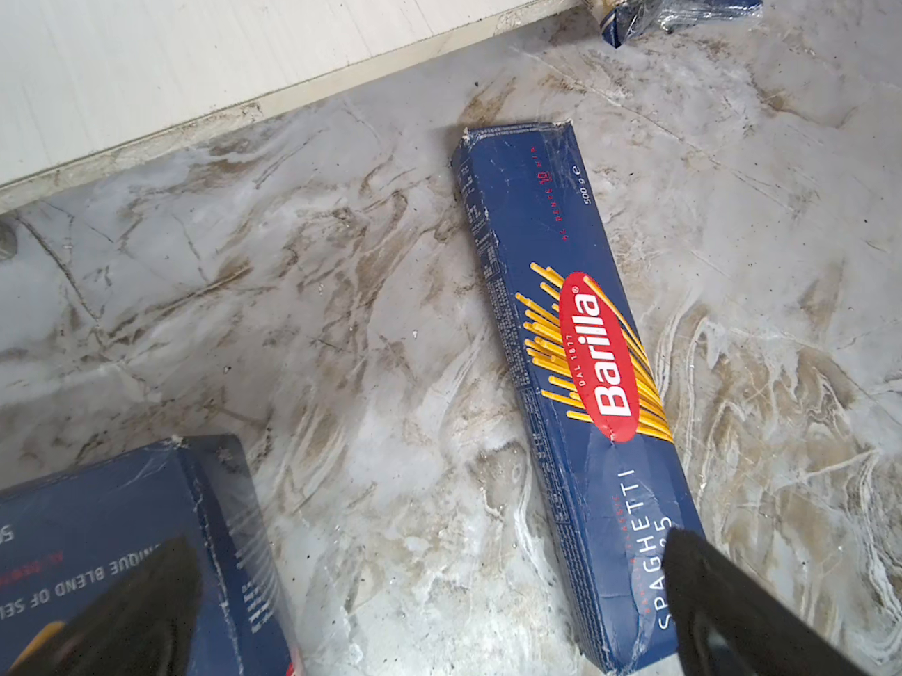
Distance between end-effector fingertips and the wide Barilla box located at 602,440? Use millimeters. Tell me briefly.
Looks like 159 millimeters.
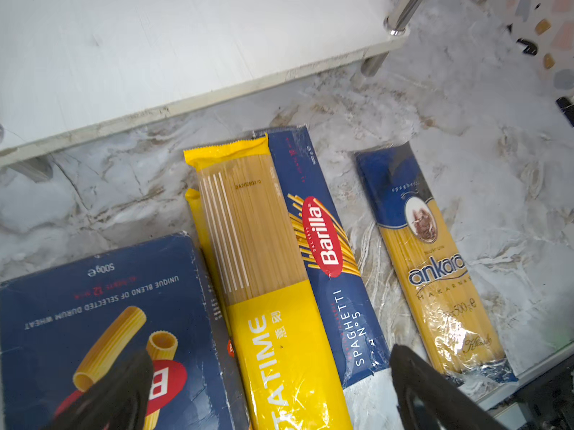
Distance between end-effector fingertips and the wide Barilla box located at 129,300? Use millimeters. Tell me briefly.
Looks like 138 millimeters.
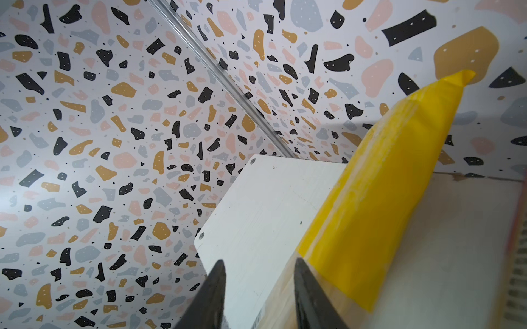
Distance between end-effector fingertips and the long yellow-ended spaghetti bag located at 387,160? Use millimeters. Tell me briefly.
Looks like 104 millimeters.
